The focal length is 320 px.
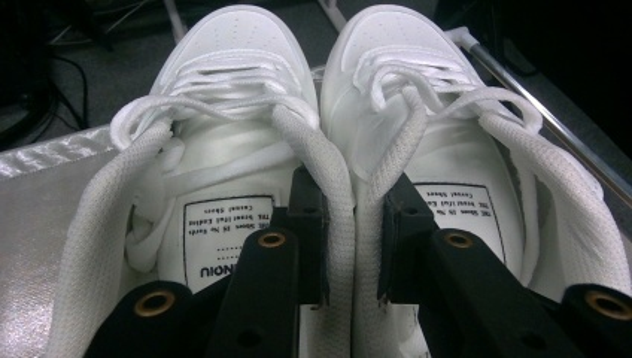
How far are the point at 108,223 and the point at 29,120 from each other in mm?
1547

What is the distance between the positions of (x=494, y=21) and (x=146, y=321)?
5.032 feet

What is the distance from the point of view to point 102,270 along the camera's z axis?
3.57 inches

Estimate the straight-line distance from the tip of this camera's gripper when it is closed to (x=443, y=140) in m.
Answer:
0.069

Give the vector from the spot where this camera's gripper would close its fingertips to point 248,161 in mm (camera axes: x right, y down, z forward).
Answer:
(-39, -15, 27)

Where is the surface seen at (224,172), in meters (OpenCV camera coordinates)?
(-0.039, -0.003, 0.138)

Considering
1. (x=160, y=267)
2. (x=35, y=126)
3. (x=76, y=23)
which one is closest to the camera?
(x=160, y=267)

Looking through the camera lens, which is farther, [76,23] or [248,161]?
[76,23]

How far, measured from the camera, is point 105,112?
1.254 m

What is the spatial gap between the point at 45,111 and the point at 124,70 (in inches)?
13.03

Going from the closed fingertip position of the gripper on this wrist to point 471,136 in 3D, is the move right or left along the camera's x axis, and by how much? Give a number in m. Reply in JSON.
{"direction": "right", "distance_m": 0.064}

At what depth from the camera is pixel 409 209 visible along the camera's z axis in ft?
0.269

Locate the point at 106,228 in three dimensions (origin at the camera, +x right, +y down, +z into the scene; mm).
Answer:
(-61, 14, 93)

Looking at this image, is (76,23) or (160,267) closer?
(160,267)

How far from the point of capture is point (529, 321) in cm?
5.1

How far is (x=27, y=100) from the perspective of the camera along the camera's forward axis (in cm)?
126.8

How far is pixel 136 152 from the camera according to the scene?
0.354 feet

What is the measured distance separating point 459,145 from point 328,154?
8.5 centimetres

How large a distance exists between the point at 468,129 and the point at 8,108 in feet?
5.584

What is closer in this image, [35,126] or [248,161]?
[248,161]

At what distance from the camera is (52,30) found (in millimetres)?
1475

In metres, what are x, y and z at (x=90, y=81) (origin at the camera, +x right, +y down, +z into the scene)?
(-0.942, -0.409, 1.337)

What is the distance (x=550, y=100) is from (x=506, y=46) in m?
0.304

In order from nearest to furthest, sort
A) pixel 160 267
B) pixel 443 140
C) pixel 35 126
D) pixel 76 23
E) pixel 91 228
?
pixel 91 228, pixel 160 267, pixel 443 140, pixel 35 126, pixel 76 23

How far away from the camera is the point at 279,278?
0.203 ft

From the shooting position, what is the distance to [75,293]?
8.6 centimetres

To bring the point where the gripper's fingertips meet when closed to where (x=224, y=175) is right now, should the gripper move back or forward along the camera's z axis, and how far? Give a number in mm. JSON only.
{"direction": "forward", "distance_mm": 24}
